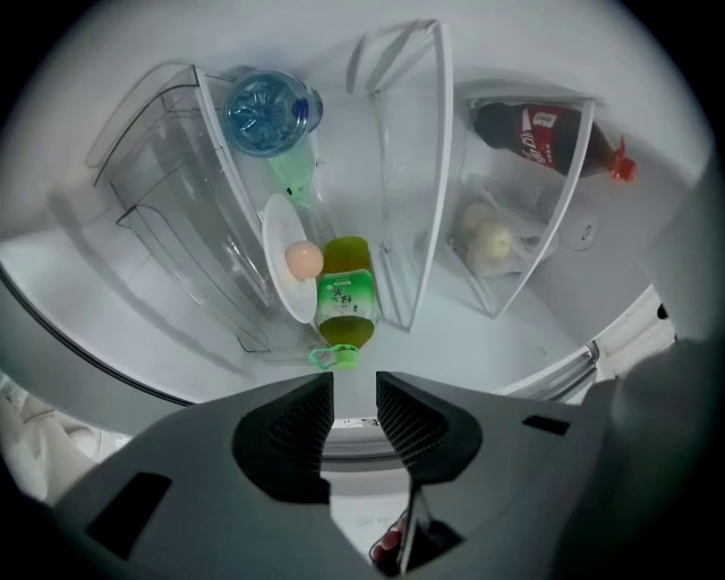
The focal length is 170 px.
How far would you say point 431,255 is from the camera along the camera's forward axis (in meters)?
0.18

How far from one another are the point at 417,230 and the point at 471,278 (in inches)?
7.91

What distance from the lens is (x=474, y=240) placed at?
14.53 inches

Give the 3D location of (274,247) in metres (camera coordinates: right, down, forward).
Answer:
(-0.083, -0.042, 0.152)

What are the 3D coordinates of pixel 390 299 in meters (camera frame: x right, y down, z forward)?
(0.066, 0.020, 0.385)

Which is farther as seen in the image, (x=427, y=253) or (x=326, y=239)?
(x=326, y=239)

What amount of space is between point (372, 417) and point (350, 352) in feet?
0.41

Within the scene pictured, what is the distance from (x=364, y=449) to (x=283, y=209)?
35.5cm

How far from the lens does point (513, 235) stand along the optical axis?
11.77 inches

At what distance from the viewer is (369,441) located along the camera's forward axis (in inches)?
8.62

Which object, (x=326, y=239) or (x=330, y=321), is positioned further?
(x=326, y=239)

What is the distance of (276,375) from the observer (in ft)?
0.99

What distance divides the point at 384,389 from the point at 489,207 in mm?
459

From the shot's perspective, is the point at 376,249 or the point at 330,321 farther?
the point at 376,249

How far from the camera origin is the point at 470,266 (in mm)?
401

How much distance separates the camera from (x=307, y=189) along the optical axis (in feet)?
0.75

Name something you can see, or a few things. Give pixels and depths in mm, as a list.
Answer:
- green bottle (346,296): 271 mm

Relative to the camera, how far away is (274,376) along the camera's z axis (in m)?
0.30
